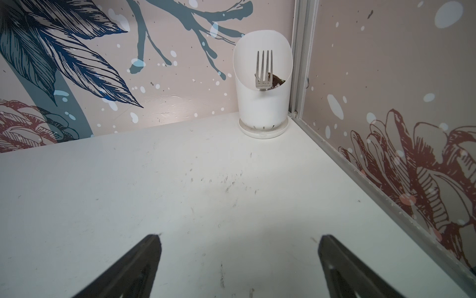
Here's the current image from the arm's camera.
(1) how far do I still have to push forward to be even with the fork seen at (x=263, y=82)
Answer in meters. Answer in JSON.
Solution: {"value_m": 0.265}
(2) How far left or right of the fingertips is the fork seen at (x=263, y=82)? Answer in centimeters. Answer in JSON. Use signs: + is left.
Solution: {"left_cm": -4.5}
